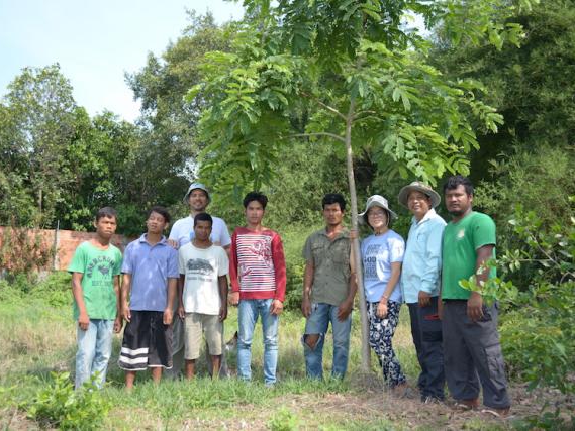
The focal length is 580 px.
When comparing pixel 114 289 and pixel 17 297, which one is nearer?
pixel 114 289

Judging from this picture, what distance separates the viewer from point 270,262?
589 centimetres

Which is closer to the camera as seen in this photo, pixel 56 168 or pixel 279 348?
pixel 279 348

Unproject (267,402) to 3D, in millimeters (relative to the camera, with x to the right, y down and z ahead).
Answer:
(-172, 1593, 4957)

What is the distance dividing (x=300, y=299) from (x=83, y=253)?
8.24 m

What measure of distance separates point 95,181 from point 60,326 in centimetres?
1124

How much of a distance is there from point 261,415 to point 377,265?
5.99ft

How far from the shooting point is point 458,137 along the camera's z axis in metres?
5.73

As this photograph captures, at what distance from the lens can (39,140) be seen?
61.1ft

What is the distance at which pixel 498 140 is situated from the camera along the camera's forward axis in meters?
12.7

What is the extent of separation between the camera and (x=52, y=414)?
4246mm

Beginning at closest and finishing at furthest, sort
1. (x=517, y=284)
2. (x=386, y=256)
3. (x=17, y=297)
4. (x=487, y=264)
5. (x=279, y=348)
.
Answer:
(x=487, y=264), (x=386, y=256), (x=279, y=348), (x=517, y=284), (x=17, y=297)

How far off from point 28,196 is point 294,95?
15.1 m

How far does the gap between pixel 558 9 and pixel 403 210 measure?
5.75 m

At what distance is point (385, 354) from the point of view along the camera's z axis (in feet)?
18.2

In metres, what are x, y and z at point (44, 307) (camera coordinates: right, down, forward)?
(-6.26, 2.37, 15.01)

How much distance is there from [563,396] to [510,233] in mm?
5673

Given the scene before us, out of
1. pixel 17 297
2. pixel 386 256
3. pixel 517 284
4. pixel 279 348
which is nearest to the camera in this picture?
pixel 386 256

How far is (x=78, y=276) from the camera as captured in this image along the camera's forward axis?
551cm

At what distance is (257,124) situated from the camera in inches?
222

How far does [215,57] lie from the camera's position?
5479 millimetres

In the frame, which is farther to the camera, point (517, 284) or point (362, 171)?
point (362, 171)

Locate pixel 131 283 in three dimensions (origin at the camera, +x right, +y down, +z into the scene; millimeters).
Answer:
(-1564, 680, 5844)
